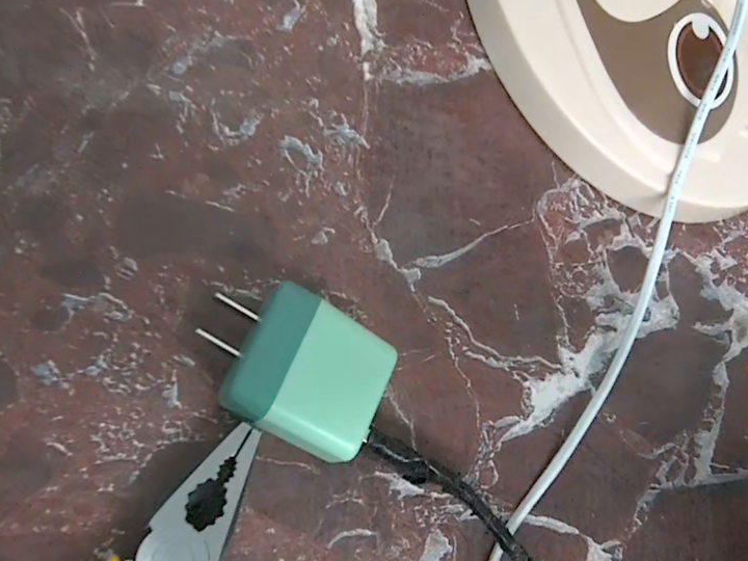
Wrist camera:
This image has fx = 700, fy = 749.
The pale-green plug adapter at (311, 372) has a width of 46 mm.
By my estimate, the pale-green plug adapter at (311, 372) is 220 mm from the camera.
